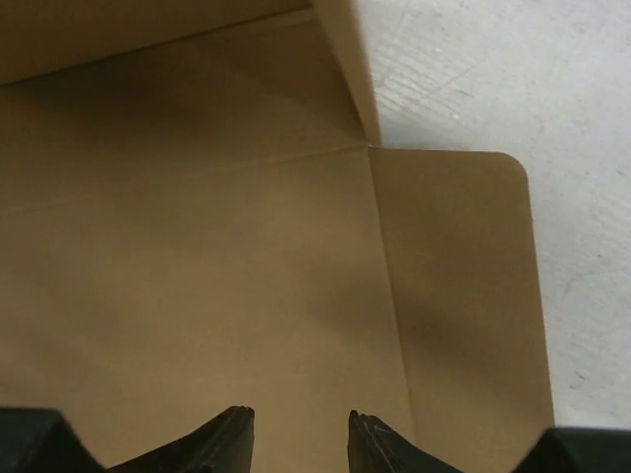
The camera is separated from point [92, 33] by 184 mm.
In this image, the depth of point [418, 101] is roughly 184 mm.
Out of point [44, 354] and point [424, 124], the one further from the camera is point [44, 354].
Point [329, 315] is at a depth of 207 mm.
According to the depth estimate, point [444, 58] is 180 mm from the camera.
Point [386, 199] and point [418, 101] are 41 mm apart.
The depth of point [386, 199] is 193 mm.
